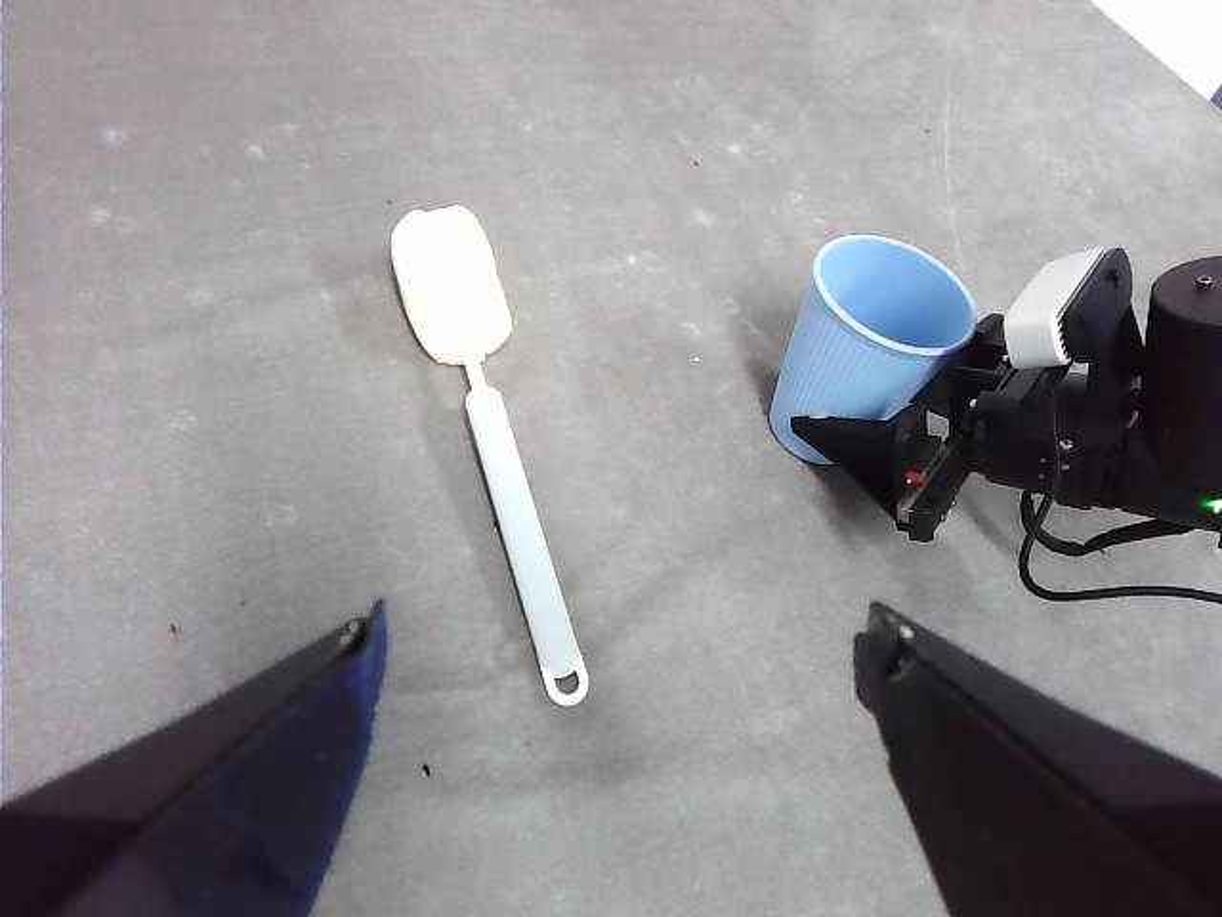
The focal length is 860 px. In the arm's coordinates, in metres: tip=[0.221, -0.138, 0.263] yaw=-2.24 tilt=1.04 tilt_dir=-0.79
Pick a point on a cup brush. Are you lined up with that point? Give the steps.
Cup brush: at (493, 440)
Spot straight below the gripper: below the picture
Gap right in the picture ≈ -0.022 m
Gap up in the picture ≈ 0.217 m
Picture right, in the arm's axes = (cos(yaw), sin(yaw)) = (cos(-2.24), sin(-2.24)) = (-0.620, -0.784)
Picture up, in the arm's axes = (-sin(yaw), cos(yaw)) = (0.784, -0.620)
Move = gap right × picture right + gap up × picture up = -0.022 × (-0.620, -0.784) + 0.217 × (0.784, -0.620) = (0.184, -0.117) m
Target = tip + move = (0.221, -0.138) + (0.184, -0.117) = (0.405, -0.255) m
Distance to move = √(0.184² + (-0.117)²) = 0.218 m
Lined up (within 0.02 m)? 0.218 ≥ 0.02, so no
